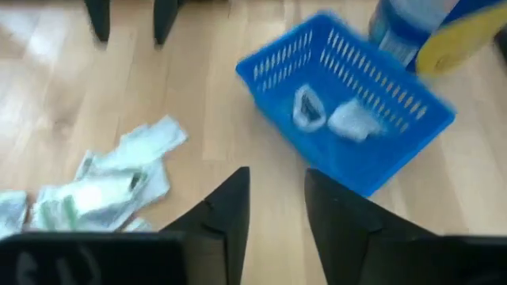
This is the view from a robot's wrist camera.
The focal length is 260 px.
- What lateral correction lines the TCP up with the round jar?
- right 143 millimeters
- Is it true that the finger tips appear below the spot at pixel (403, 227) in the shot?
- no
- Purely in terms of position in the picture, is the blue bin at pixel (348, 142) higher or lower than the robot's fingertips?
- higher
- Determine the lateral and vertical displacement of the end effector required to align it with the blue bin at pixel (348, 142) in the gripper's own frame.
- right 84 millimeters / down 35 millimeters
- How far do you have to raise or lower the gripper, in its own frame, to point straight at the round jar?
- up 68 millimeters
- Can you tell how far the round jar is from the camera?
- 224 millimeters
